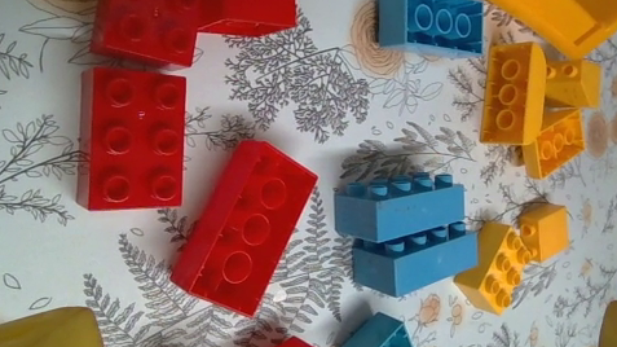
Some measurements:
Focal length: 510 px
If the photo were rotated 90 degrees clockwise, which would be further left: the large blue brick at (x=392, y=209) or the red lego at (x=131, y=109)?
A. the red lego B. the large blue brick
B
Suppose a tracker confused the two and placed the large blue brick at (x=392, y=209) at the red lego at (x=131, y=109)'s location. In the image, is its error toward the right or left?
A. right B. left
B
To drag the large blue brick at (x=392, y=209) away from the red lego at (x=131, y=109), should I pull it rightward in the picture?
A. yes B. no
A
Nudging the blue lego at (x=423, y=18) sideways with fingers on its left side in the camera's view: away from the gripper or toward the gripper?
A. toward the gripper B. away from the gripper
B
If the red lego at (x=131, y=109) is ranked as more distant from the camera than the blue lego at (x=423, y=18), is that ranking correct or wrong?
A. wrong B. correct
A
